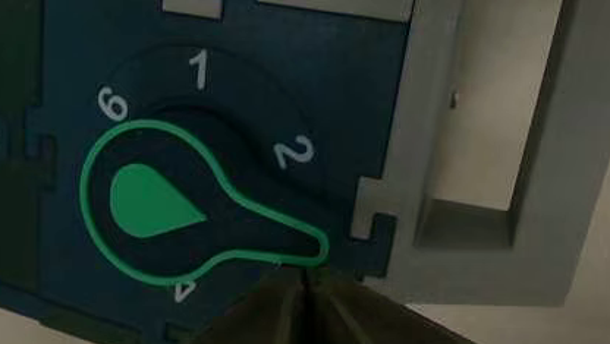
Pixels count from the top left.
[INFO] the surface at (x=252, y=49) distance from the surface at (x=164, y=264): 5.7 centimetres.
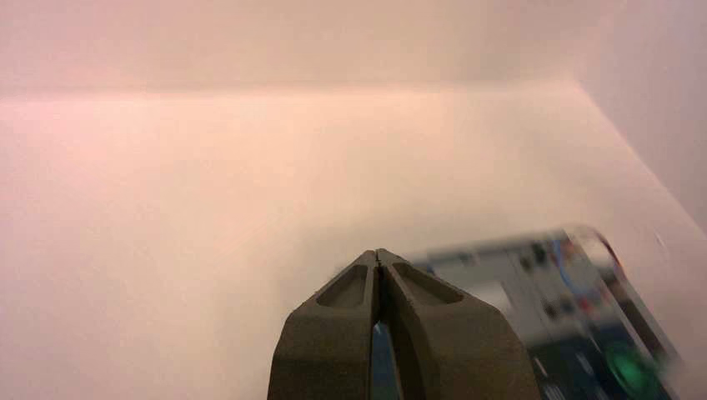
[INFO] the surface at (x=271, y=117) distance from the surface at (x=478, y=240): 36.6 centimetres.
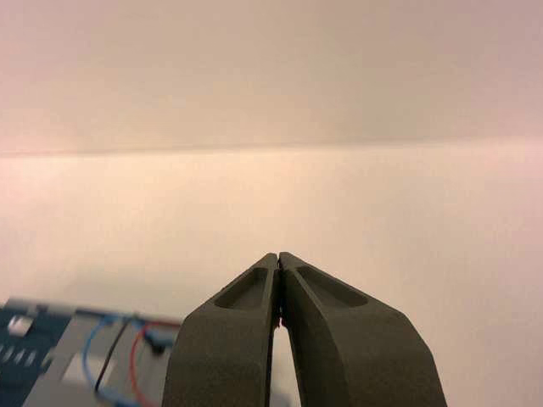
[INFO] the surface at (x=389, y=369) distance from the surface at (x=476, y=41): 53.0 centimetres.
